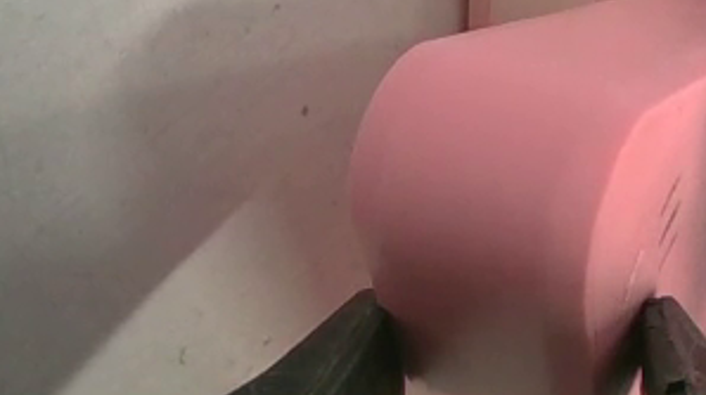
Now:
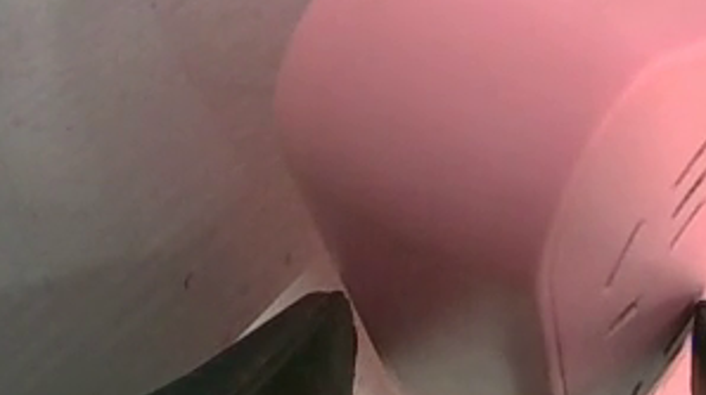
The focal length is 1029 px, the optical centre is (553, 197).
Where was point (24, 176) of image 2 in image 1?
[46, 273]
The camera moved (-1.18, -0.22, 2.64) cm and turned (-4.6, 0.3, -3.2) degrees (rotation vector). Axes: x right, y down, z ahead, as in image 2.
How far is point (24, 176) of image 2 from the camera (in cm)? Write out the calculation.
Match in image 1: (46, 273)
Lens distortion: small
Corrected for the turn = (46, 273) rotated by (4.6, -0.3, 3.2) degrees = (39, 162)
Shift in x = 39 - 24 = 15 px
Pixels from centre = 39 - 553 = -514 px
Depth = (focal length * move right - pixels from centre * move ahead) / shift = (1029 * (-1.18) - (-514) * 2.64) / 15 = (-1214.22 - (-1356.96)) / 15 = 142.74 / 15 = 9.5 cm
